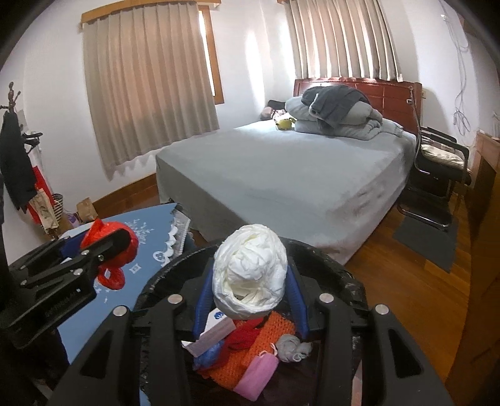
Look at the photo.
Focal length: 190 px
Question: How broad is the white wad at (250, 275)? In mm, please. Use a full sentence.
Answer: The physical width of the white wad at (250, 275) comes out to 41 mm.

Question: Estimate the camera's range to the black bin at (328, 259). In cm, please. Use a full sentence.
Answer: The distance between the lens and the black bin at (328, 259) is 28.5 cm.

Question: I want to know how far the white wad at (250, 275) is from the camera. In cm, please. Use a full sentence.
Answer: The distance from the camera to the white wad at (250, 275) is 9.6 cm.

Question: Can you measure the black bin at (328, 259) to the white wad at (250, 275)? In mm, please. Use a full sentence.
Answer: Measured in 3D, the distance from the black bin at (328, 259) to the white wad at (250, 275) is 231 mm.

